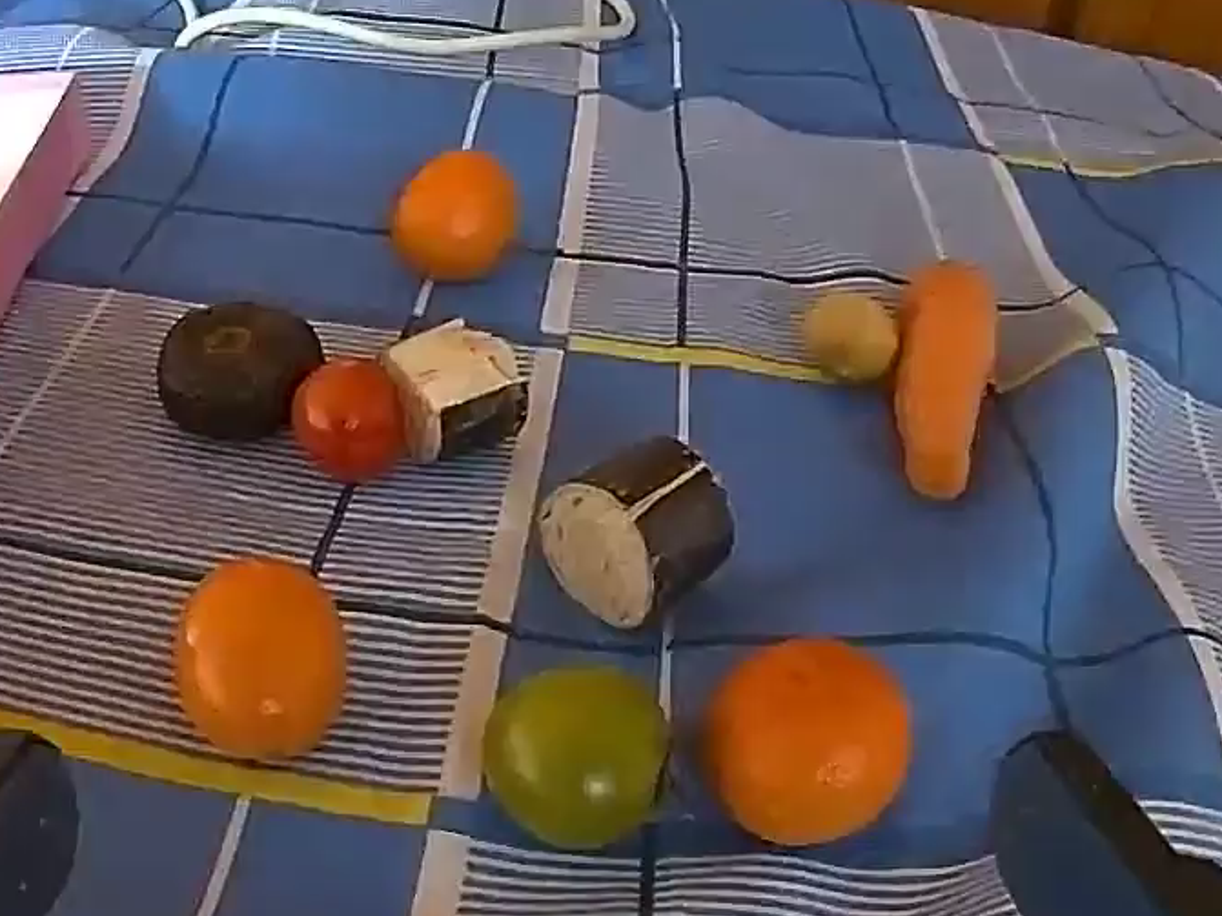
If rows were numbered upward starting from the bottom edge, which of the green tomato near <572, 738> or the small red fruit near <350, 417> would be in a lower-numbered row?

the green tomato

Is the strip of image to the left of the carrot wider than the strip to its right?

yes

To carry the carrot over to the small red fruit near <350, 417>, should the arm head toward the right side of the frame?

no

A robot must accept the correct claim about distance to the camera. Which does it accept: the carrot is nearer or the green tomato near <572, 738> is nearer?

the green tomato is nearer

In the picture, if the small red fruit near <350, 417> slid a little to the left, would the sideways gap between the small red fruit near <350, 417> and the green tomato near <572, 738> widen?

yes

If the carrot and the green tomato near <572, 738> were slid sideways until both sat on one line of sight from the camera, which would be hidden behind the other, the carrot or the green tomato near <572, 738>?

the carrot

